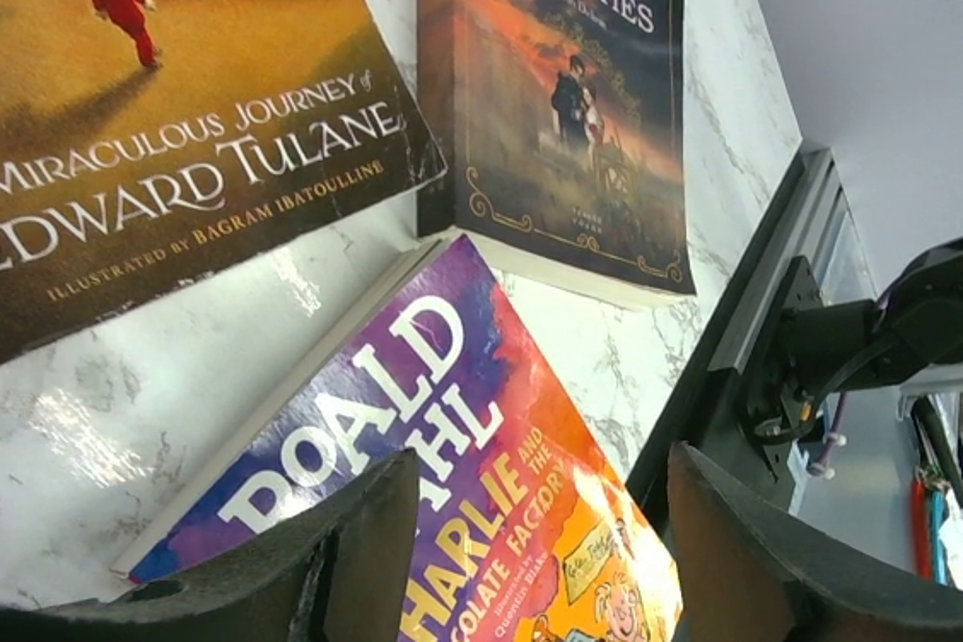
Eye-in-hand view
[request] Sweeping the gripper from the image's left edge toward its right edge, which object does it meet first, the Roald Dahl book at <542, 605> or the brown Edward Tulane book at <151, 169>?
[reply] the brown Edward Tulane book
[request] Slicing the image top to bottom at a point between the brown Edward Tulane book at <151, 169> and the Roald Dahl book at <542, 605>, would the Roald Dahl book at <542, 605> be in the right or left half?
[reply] right
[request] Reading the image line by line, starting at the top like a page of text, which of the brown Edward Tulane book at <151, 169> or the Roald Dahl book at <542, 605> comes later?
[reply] the Roald Dahl book
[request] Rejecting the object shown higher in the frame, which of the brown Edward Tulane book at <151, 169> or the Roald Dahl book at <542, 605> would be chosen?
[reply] the Roald Dahl book
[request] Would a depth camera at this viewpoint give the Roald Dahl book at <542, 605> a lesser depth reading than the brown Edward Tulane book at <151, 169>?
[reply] no
